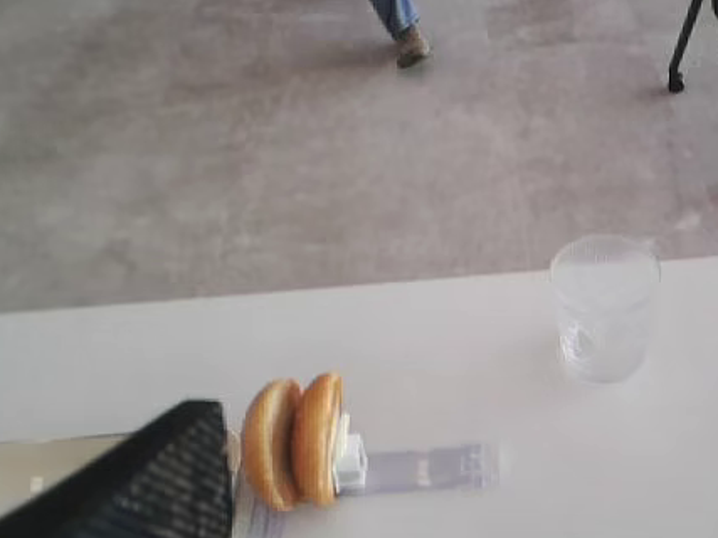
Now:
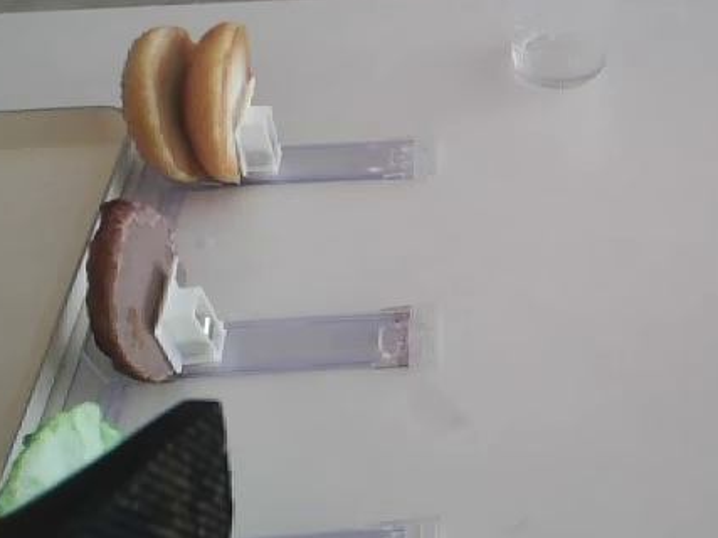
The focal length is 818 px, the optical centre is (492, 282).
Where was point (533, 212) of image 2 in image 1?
[585, 524]
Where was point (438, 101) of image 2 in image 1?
[497, 398]
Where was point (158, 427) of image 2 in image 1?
on the gripper
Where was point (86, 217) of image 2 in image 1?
hidden
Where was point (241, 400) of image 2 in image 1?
out of view
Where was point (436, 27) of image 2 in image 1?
[491, 313]
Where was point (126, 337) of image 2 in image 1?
out of view
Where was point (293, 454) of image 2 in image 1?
out of view
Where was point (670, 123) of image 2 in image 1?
[700, 422]
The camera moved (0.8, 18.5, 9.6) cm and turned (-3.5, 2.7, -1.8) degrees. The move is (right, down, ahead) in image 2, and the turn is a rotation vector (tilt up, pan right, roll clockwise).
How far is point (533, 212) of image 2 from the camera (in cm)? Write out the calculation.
In image 1: (585, 524)
Lens distortion: small
Corrected for the turn = (585, 524) rotated by (3.5, -2.7, 1.8) degrees = (538, 472)
Disparity in y = 472 - 212 = 260 px
Pixels from centre = 472 - 282 = 190 px
Depth = (focal length * move down - pixels from centre * move ahead) / disparity = (818 * 18.5 - 190 * 9.6) / 260 = (15133 - 1824) / 260 = 13309 / 260 = 51.2 cm
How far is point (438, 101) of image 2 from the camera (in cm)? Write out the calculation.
In image 1: (497, 398)
Lens distortion: small
Corrected for the turn = (497, 398) rotated by (3.5, -2.7, 1.8) degrees = (456, 347)
Disparity in y = 347 - 101 = 246 px
Pixels from centre = 347 - 282 = 65 px
Depth = (focal length * move down - pixels from centre * move ahead) / disparity = (818 * 18.5 - 65 * 9.6) / 246 = (15133 - 624) / 246 = 14509 / 246 = 59.0 cm
